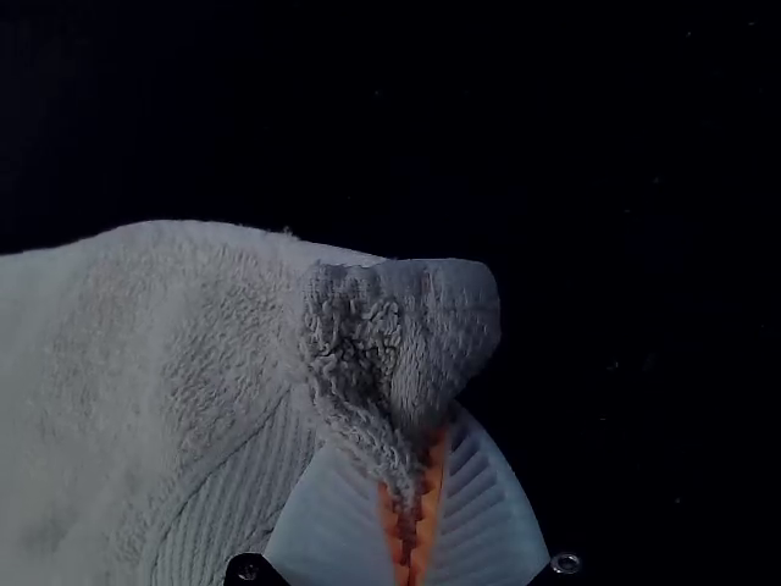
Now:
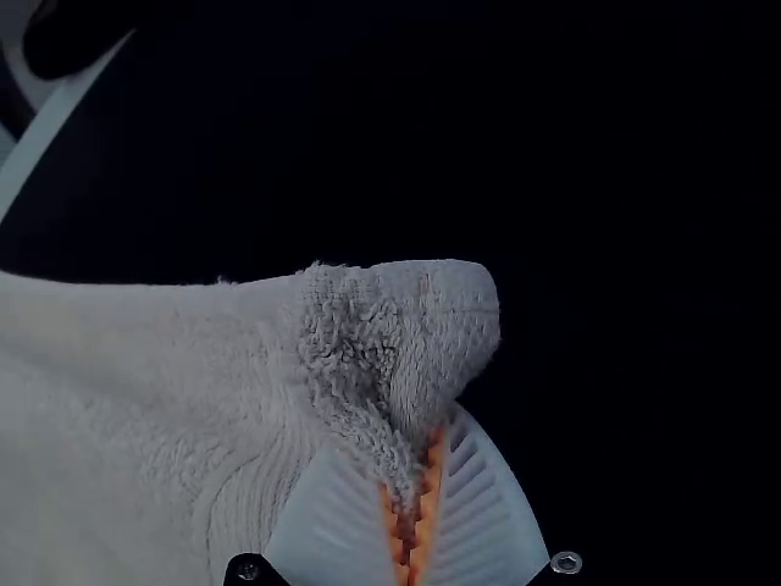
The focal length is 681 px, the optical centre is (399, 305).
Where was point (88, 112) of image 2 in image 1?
out of view
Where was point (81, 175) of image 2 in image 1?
out of view
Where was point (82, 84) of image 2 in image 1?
out of view
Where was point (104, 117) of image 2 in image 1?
out of view
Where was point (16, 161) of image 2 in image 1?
out of view
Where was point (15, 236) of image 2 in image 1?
out of view
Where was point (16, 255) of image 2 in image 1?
out of view
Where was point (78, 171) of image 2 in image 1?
out of view
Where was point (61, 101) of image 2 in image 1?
out of view
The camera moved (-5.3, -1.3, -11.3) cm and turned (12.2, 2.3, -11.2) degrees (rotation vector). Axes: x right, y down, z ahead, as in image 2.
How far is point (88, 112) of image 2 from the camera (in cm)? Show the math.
In image 1: out of view, so can't triangulate
Estimated depth: about 63.0 cm
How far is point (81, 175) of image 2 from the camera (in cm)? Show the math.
In image 1: out of view, so can't triangulate
Estimated depth: about 53.9 cm
